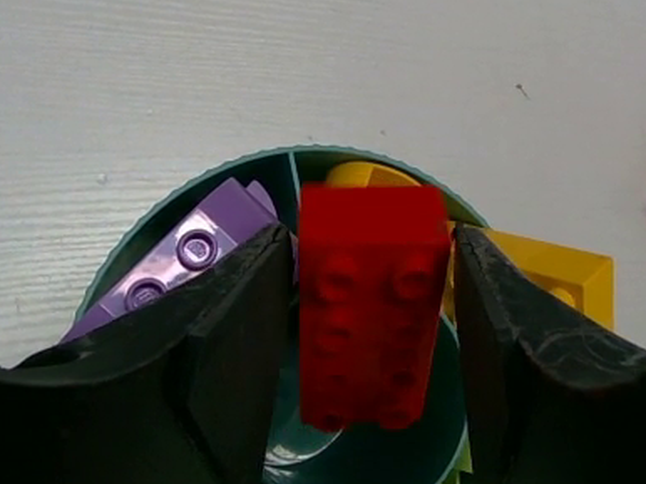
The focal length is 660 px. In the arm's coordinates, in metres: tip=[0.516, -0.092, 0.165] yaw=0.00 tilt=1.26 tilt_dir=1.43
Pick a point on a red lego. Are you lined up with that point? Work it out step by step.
Red lego: at (375, 245)
Spot straight below the gripper: (370, 241)
Offset right in the picture ≈ -0.005 m
Offset up in the picture ≈ -0.005 m
Picture right, in the arm's axes = (cos(yaw), sin(yaw)) = (cos(0.00), sin(0.00)) = (1.000, 0.000)
Picture up, in the arm's axes = (-sin(yaw), cos(yaw)) = (0.000, 1.000)
Move = offset right × picture right + offset up × picture up = -0.005 × (1.000, 0.000) + (-0.005) × (0.000, 1.000) = (-0.005, -0.005) m
New position = tip + move = (0.516, -0.092) + (-0.005, -0.005) = (0.511, -0.097) m
Distance to move = √((-0.005)² + (-0.005)²) = 0.007 m
Lined up (within 0.02 m)? 0.007 < 0.02, so yes
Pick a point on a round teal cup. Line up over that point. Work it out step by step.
Round teal cup: at (364, 474)
Spot straight below the gripper: (370, 241)
Offset right in the picture ≈ 0.018 m
Offset up in the picture ≈ -0.053 m
Picture right, in the arm's axes = (cos(yaw), sin(yaw)) = (cos(0.00), sin(0.00)) = (1.000, 0.000)
Picture up, in the arm's axes = (-sin(yaw), cos(yaw)) = (0.000, 1.000)
Move = offset right × picture right + offset up × picture up = 0.018 × (1.000, 0.000) + (-0.053) × (0.000, 1.000) = (0.018, -0.053) m
New position = tip + move = (0.516, -0.092) + (0.018, -0.053) = (0.534, -0.145) m
Distance to move = √(0.018² + (-0.053)²) = 0.056 m
Lined up before moving (within 0.02 m)? 0.056 ≥ 0.02, so no
